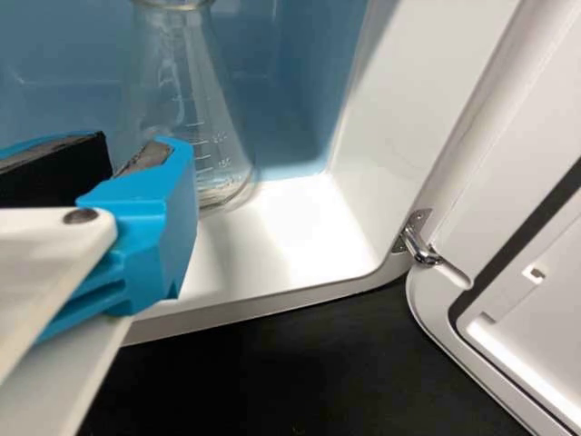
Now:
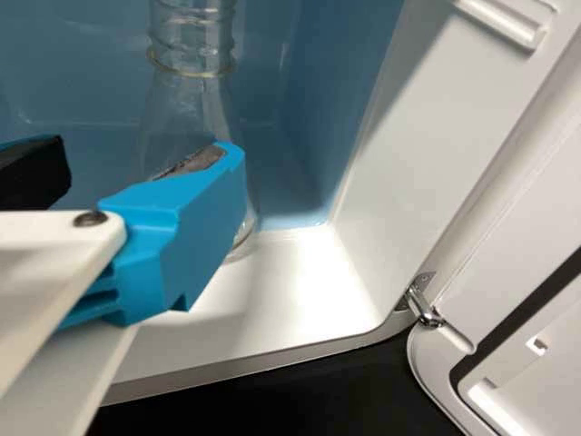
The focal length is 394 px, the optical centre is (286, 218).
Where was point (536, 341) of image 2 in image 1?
[533, 271]
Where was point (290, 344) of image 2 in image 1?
[290, 287]
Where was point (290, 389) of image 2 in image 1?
[290, 331]
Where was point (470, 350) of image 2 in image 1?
[467, 285]
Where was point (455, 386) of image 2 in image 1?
[453, 324]
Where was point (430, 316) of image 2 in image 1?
[427, 254]
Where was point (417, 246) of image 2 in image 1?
[411, 182]
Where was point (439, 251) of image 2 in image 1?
[434, 185]
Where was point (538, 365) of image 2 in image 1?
[536, 295]
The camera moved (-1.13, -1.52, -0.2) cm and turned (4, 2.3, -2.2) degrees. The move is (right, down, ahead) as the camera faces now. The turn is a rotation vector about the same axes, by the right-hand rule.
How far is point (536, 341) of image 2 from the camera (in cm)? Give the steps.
Same point in image 1: (533, 271)
Lens distortion: small
Corrected for the turn = (533, 271) rotated by (-4, -2.3, 2.2) degrees = (512, 307)
Disparity in y = 307 - 341 = -34 px
Pixels from centre = 307 - 218 = 89 px
Depth = (focal length * move down - pixels from centre * move ahead) / disparity = (394 * (-1.52) - 89 * (-0.2)) / (-34) = (-598.88 - (-17.8)) / (-34) = -581.08 / (-34) = 17.1 cm
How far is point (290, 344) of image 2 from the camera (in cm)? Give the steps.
Same point in image 1: (290, 287)
Lens distortion: small
Corrected for the turn = (290, 287) rotated by (-4, -2.3, 2.2) degrees = (271, 316)
Disparity in y = 316 - 344 = -28 px
Pixels from centre = 316 - 218 = 98 px
Depth = (focal length * move down - pixels from centre * move ahead) / disparity = (394 * (-1.52) - 98 * (-0.2)) / (-28) = (-598.88 - (-19.6)) / (-28) = -579.28 / (-28) = 20.7 cm
